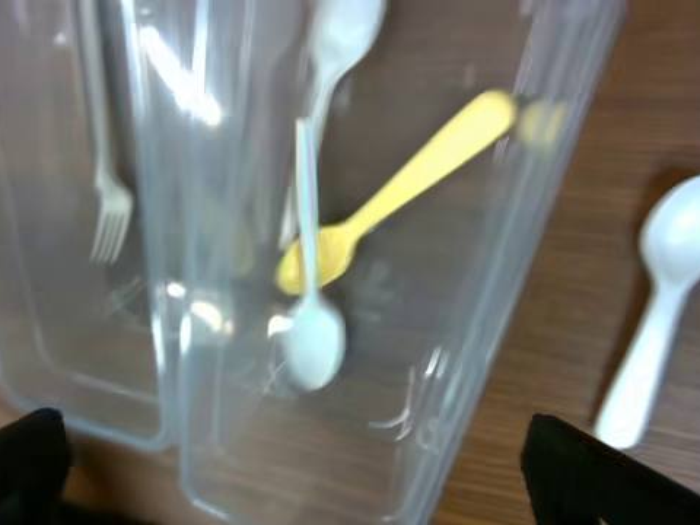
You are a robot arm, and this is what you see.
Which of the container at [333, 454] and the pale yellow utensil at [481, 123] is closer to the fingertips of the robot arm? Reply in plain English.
Considering the container at [333, 454] and the pale yellow utensil at [481, 123], the one nearest the gripper tips turns out to be the pale yellow utensil.
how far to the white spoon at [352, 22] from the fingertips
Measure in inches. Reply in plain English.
Right now, the white spoon at [352, 22] is 8.4 inches from the gripper tips.
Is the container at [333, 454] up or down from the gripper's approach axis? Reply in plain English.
In the gripper's own frame, pointing straight at the container at [333, 454] requires the gripper to move down.
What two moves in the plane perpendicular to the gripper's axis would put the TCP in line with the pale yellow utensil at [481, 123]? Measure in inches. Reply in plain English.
To line the gripper up with the pale yellow utensil at [481, 123] in its own frame, it should move 3.6 inches to the right and 1.4 inches up.
